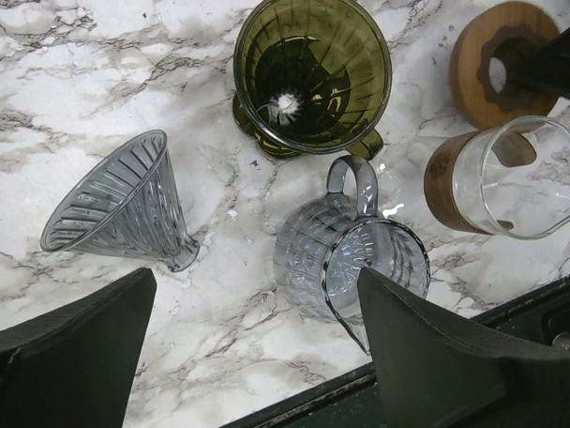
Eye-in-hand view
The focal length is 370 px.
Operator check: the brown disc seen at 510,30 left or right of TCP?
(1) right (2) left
(1)
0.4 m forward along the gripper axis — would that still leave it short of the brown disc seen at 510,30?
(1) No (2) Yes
(1)
